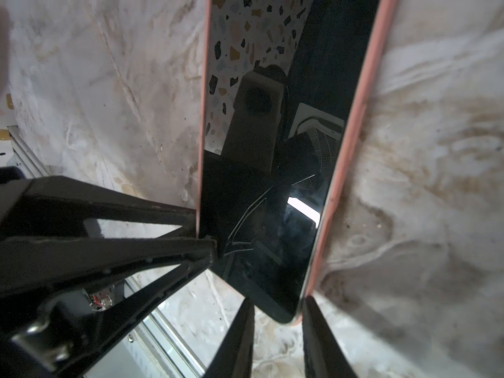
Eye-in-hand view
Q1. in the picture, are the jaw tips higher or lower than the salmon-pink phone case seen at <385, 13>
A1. In the picture, the jaw tips appear lower than the salmon-pink phone case seen at <385, 13>.

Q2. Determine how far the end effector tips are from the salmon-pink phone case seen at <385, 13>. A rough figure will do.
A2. The fingertips are 11 cm from the salmon-pink phone case seen at <385, 13>.

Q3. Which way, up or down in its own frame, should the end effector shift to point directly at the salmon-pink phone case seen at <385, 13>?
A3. In the tool frame, the vertical direction toward the salmon-pink phone case seen at <385, 13> is up.

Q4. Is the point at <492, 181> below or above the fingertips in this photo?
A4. The point at <492, 181> appears above the fingertips in the photo.

